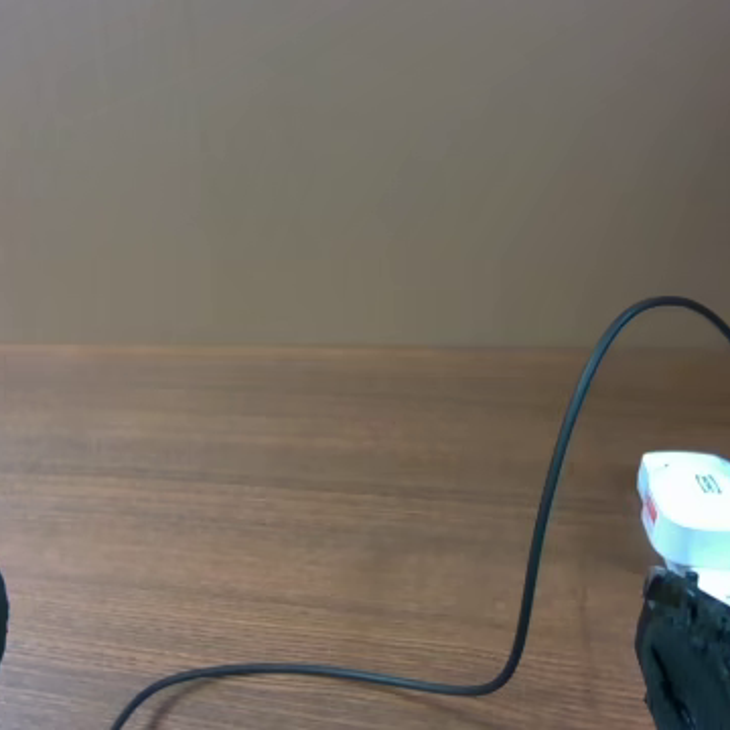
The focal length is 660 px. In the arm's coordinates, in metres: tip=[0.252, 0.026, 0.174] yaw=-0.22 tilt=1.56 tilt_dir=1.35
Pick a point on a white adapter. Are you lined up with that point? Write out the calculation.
White adapter: pixel (720, 524)
Where the gripper would land, going straight down: below the picture
Gap right in the picture ≈ 0.176 m
Gap up in the picture ≈ 0.175 m
Picture right, in the arm's axes = (cos(yaw), sin(yaw)) = (cos(-0.22), sin(-0.22)) = (0.976, -0.218)
Picture up, in the arm's axes = (-sin(yaw), cos(yaw)) = (0.218, 0.976)
Move = gap right × picture right + gap up × picture up = 0.176 × (0.976, -0.218) + 0.175 × (0.218, 0.976) = (0.210, 0.132) m
New position = tip + move = (0.252, 0.026) + (0.210, 0.132) = (0.462, 0.158) m
Distance to move = √(0.210² + 0.132²) = 0.248 m
Lined up (within 0.02 m)? 0.248 ≥ 0.02, so no
